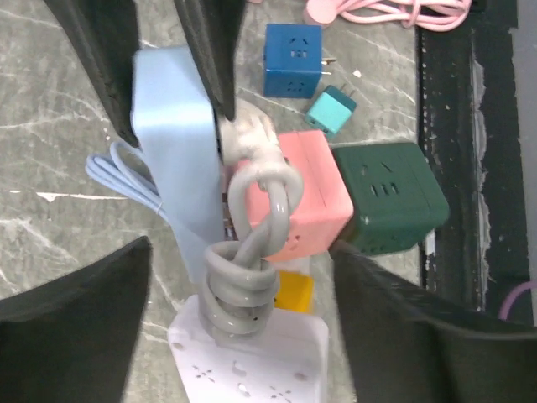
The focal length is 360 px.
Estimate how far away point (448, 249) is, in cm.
40.9
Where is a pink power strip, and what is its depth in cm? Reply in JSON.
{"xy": [321, 216], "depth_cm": 18.4}
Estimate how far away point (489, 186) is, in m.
0.419
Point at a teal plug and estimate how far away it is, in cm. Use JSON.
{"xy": [331, 111], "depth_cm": 40.4}
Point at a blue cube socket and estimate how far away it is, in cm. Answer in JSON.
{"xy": [294, 46], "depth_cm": 37.9}
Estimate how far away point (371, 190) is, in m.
0.200
